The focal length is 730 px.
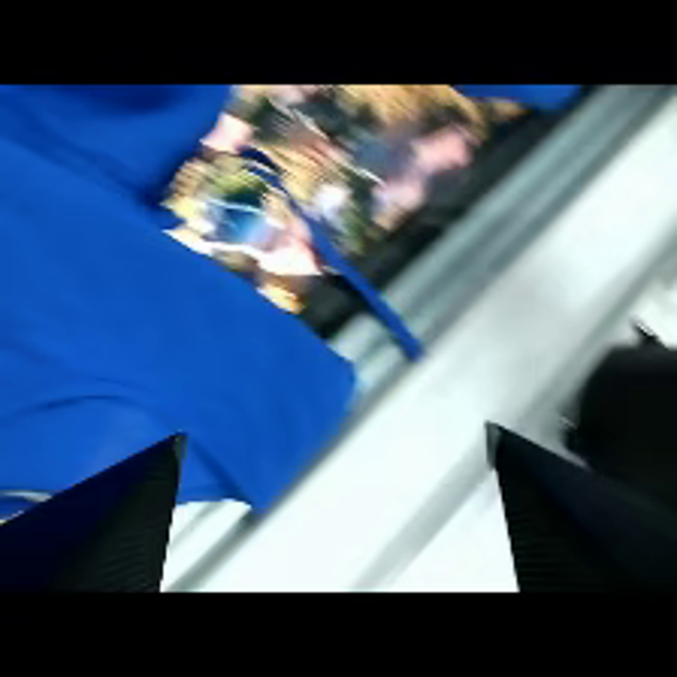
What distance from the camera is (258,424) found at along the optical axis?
1.192ft

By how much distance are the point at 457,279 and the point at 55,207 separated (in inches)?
9.40

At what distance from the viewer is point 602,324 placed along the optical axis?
0.497m

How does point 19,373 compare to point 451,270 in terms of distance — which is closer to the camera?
point 19,373

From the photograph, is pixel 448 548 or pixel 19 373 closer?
pixel 19 373

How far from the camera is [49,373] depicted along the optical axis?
1.034ft

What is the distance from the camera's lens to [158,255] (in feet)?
1.097

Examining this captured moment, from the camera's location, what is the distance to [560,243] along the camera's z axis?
1.561 ft

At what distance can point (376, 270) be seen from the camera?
16.46 inches

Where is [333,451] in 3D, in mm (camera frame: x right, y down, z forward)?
(9, 56, 398)

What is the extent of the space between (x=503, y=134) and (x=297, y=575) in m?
0.305

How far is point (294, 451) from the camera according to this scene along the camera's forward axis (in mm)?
375

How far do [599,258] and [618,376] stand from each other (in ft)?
0.278

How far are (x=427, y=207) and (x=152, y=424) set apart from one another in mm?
212

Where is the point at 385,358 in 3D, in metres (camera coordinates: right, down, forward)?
(0.039, 0.005, 0.417)

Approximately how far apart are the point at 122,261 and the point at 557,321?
0.945ft

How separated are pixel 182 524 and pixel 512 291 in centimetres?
24.6

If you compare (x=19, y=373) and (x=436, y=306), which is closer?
(x=19, y=373)

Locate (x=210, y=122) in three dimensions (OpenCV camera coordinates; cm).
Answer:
(-5.3, -11.2, 35.8)

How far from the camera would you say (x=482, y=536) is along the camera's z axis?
17.68 inches

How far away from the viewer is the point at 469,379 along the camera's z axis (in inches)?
17.40
